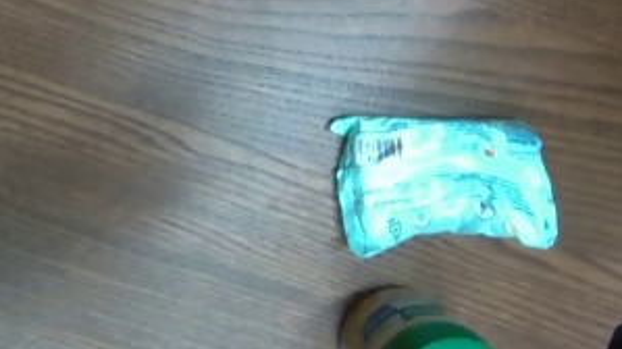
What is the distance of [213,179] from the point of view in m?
0.389

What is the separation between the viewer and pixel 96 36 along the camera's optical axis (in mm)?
363

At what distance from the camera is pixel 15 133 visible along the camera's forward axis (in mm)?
360

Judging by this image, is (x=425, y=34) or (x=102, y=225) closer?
(x=102, y=225)

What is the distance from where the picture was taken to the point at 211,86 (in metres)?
0.382

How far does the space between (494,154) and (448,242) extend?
0.068 meters

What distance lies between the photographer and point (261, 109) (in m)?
0.390

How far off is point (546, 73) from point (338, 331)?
0.198 m

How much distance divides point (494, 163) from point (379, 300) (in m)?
0.100

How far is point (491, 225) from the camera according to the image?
404 mm

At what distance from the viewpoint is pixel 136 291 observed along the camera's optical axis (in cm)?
38.8

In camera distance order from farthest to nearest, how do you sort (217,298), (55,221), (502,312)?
(502,312) → (217,298) → (55,221)

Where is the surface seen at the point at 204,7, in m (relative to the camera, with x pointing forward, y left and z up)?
(0.375, 0.060, 0.095)

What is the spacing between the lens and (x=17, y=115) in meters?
0.359

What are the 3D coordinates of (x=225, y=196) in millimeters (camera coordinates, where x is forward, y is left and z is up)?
(392, 50, -12)

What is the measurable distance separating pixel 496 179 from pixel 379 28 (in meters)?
0.107

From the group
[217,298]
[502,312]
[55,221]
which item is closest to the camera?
[55,221]

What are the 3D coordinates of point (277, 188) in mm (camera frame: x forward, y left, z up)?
(399, 21, -7)

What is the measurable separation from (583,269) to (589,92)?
108 millimetres

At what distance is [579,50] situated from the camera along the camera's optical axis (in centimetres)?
43.0

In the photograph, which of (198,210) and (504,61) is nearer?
(198,210)
